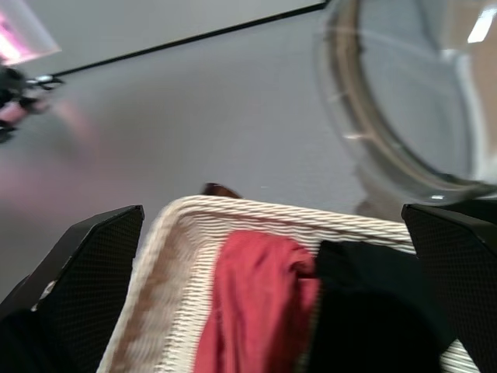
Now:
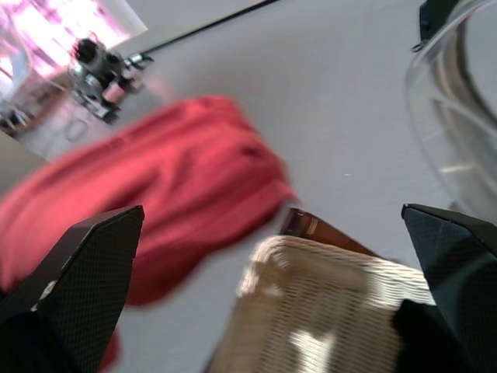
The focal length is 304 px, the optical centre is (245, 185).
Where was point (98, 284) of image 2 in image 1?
on the gripper
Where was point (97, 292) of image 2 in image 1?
on the gripper
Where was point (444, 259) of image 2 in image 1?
on the gripper
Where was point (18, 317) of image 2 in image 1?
on the gripper
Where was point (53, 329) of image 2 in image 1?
on the gripper
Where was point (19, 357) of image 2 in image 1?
on the gripper
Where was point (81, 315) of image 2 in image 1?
on the gripper
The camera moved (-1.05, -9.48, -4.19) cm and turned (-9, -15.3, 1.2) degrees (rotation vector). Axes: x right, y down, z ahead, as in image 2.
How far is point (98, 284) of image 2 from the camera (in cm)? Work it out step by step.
Same point in image 1: it moves with the camera, so can't triangulate
Estimated depth ≈ 7.9 cm
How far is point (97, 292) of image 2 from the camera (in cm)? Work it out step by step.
Same point in image 1: it moves with the camera, so can't triangulate
Estimated depth ≈ 7.8 cm
